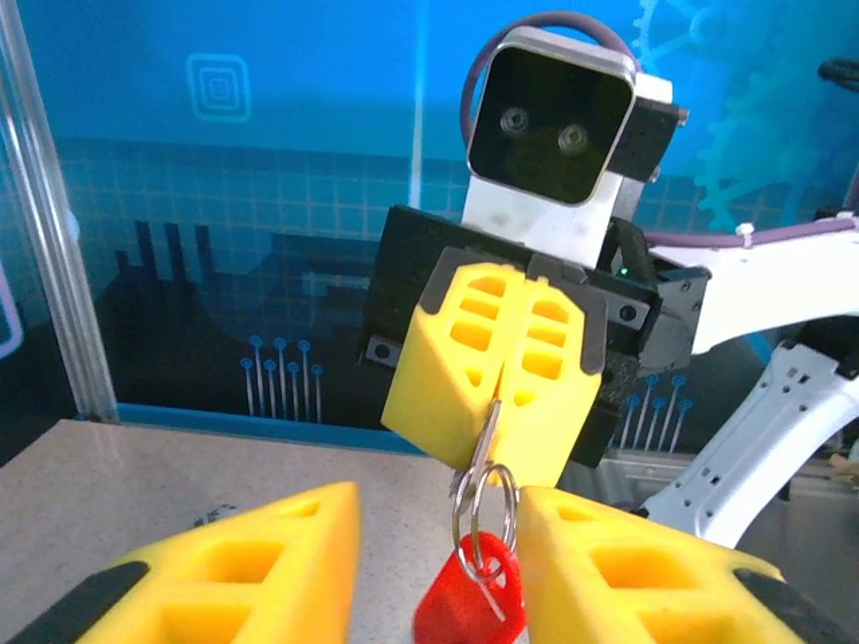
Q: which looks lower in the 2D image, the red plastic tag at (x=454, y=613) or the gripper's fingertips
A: the red plastic tag at (x=454, y=613)
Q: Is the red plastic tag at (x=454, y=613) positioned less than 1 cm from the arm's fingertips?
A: no
